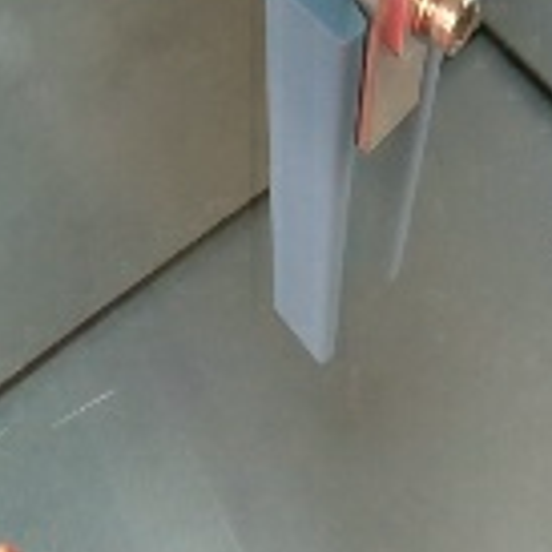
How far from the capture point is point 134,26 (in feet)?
0.98

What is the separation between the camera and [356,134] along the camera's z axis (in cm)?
14.6

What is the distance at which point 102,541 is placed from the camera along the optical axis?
0.28 m

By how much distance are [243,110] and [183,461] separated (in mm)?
133

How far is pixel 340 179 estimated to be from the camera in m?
0.15

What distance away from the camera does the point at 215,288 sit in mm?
322

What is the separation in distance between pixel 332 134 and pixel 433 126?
0.765ft

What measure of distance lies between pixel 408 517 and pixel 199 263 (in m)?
0.14

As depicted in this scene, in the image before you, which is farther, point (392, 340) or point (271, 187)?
point (392, 340)

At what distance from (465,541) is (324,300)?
13.0cm

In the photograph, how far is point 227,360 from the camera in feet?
1.00

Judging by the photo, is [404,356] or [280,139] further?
[404,356]

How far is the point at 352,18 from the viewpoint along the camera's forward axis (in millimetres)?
125

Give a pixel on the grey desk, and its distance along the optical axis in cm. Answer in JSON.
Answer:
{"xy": [481, 453], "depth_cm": 28.2}

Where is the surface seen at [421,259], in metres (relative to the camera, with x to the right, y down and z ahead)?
(0.075, -0.006, 0.324)

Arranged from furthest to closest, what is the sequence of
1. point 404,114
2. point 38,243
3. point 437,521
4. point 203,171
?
1. point 203,171
2. point 38,243
3. point 437,521
4. point 404,114

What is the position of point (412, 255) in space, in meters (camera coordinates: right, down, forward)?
(0.071, -0.008, 0.324)

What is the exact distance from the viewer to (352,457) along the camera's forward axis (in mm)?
284
